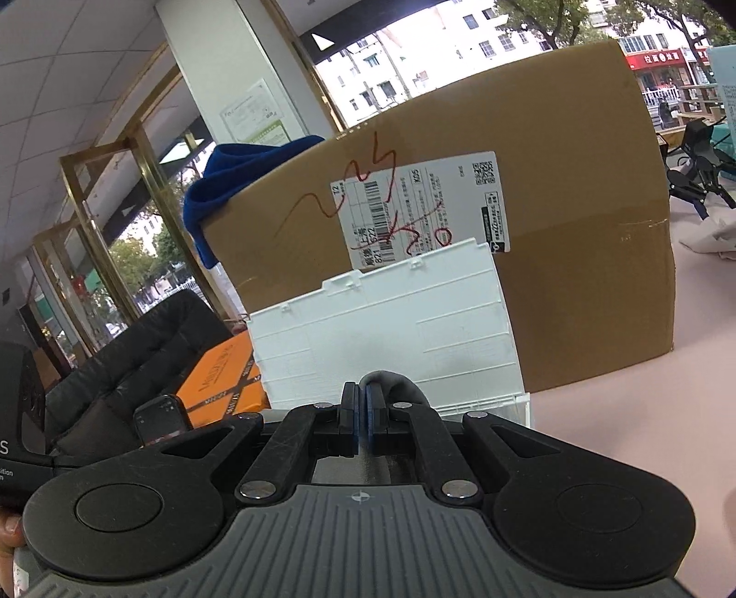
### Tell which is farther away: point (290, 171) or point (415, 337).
point (290, 171)

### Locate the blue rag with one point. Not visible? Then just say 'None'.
(216, 193)

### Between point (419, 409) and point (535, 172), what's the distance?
193 mm

